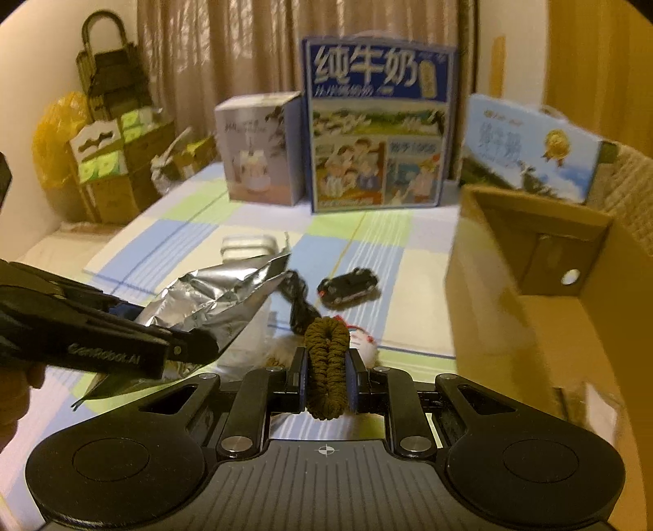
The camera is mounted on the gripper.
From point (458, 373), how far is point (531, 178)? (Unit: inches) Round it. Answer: 14 in
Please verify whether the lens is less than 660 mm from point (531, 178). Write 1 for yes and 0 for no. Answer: 1
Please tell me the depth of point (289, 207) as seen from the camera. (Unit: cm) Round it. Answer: 50 cm
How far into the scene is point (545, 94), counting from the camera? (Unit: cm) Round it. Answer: 40 cm
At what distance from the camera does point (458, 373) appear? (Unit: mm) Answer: 248 mm
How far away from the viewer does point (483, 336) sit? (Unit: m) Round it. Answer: 0.19 m
